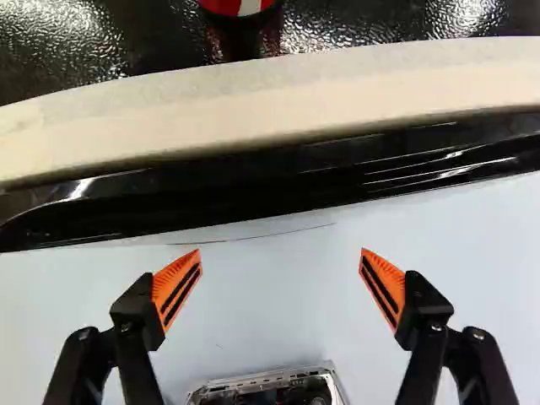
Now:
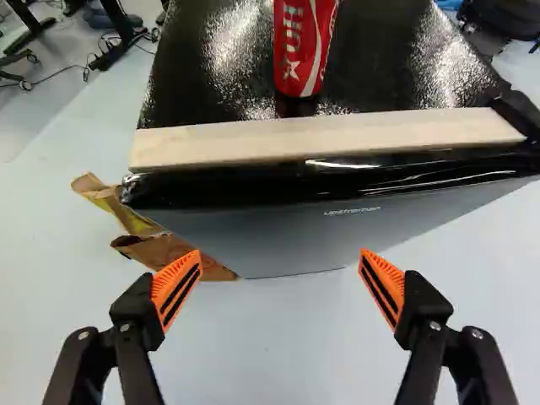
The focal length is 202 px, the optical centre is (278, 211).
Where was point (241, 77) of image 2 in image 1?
out of view
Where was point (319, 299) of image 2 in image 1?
[310, 255]
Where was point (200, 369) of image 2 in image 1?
[201, 322]
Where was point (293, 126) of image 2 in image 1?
[228, 82]
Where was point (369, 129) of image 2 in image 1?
[364, 80]
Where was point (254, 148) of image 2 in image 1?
[158, 132]
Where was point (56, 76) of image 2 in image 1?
out of view
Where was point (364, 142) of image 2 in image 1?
[353, 108]
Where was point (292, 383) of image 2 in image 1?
[286, 328]
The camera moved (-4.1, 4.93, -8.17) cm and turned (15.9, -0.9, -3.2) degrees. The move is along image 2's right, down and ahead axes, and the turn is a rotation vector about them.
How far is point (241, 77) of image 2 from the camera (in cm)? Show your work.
Same point in image 1: out of view, so can't triangulate
Depth ≈ 25.2 cm
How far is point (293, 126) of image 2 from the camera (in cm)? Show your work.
Same point in image 1: (228, 82)
Lens distortion: small
Corrected for the turn = (228, 82) rotated by (-15.9, 0.9, 3.2) degrees = (242, 149)
Disparity in x = 242 − 293 = -51 px
Pixels from centre = 242 − 278 = -36 px
Depth = (focal length × move right − pixels from centre × move ahead) / disparity = (202 × (-4.1) − (-36) × (-8.17)) / (-51) = (-828.2 − 294.12) / (-51) = -1122.32 / (-51) = 22.0 cm
